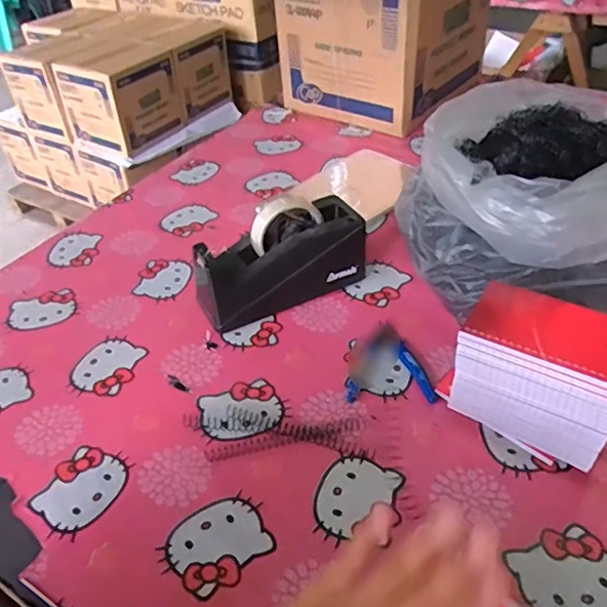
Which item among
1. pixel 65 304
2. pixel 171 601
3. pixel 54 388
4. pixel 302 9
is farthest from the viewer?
pixel 302 9

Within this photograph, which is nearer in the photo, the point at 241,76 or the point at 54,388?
the point at 54,388

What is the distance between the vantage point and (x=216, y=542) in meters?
0.482

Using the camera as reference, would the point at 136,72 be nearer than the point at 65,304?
No

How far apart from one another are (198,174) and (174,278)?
0.969ft

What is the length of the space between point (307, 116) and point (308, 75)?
0.084 metres

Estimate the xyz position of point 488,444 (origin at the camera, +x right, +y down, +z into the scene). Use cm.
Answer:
(17.3, 13.2, 53.9)

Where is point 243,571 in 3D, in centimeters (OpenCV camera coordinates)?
(-4.8, 21.5, 46.3)

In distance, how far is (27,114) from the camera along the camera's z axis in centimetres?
250.3

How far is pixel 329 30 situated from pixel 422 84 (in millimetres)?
195

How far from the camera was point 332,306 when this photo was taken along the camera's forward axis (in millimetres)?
707

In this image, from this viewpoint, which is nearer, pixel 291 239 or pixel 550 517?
pixel 550 517

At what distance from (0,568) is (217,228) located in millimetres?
522

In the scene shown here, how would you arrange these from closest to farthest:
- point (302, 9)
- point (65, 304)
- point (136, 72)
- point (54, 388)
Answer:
point (54, 388)
point (65, 304)
point (302, 9)
point (136, 72)

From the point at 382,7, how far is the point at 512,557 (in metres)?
0.839

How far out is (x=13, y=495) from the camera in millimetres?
527

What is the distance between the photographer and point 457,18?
104.4 centimetres

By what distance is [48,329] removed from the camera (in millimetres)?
713

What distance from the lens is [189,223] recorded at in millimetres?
896

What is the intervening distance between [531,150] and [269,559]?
49.2 centimetres

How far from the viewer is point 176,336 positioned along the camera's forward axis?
68.4cm

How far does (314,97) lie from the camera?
1.143 m

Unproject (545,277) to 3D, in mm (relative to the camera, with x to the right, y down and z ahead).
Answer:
(252, -27, 599)
